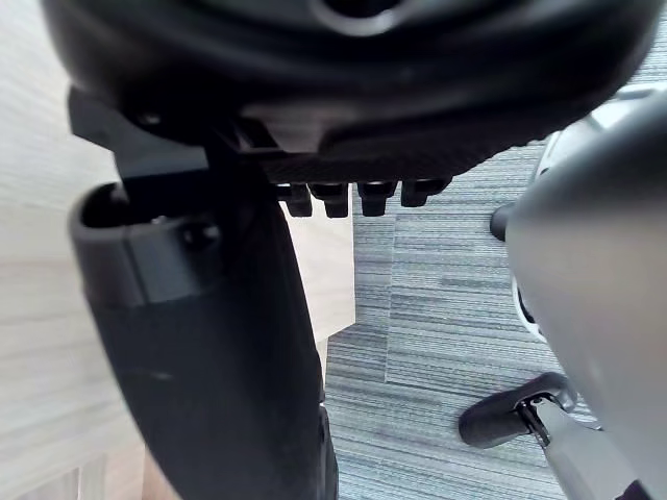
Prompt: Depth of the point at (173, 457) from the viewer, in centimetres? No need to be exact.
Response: 6cm

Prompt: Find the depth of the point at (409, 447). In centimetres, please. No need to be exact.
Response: 58cm

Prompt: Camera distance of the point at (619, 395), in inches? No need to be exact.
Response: 6in

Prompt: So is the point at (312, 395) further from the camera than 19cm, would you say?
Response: no

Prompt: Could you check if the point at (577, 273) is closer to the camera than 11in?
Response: yes

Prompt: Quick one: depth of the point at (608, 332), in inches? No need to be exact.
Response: 6in

